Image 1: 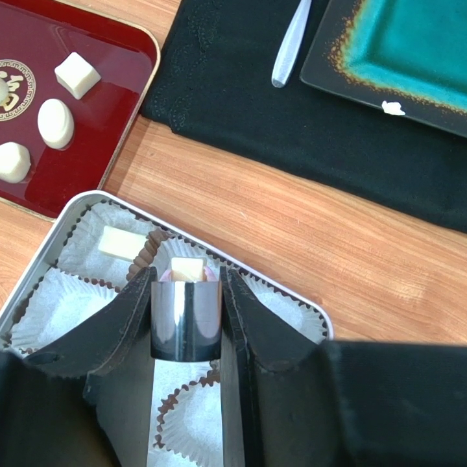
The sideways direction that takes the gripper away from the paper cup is right.
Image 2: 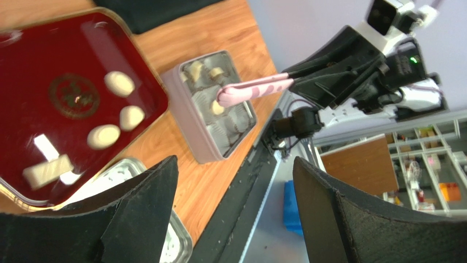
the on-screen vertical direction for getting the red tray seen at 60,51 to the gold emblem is down
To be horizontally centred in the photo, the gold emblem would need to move right.
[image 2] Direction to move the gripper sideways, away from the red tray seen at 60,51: right.
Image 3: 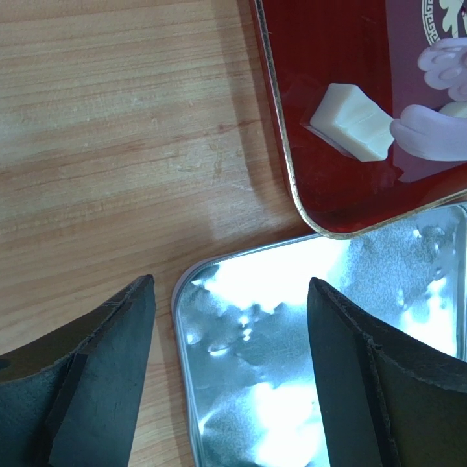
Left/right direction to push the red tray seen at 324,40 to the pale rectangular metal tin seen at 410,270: right.
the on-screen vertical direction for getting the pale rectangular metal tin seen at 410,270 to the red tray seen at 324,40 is up
